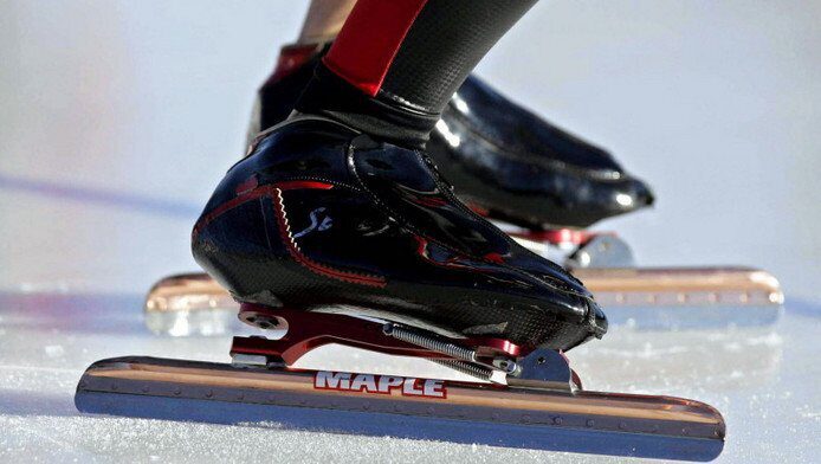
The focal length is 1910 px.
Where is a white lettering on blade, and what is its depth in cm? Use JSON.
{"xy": [379, 384], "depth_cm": 121.8}
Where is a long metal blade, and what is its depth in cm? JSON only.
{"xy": [406, 410], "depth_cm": 120.5}
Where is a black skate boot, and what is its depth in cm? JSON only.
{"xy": [377, 244], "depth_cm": 121.1}
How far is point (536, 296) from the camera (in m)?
1.20
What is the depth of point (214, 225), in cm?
124.5
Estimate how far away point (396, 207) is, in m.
1.22
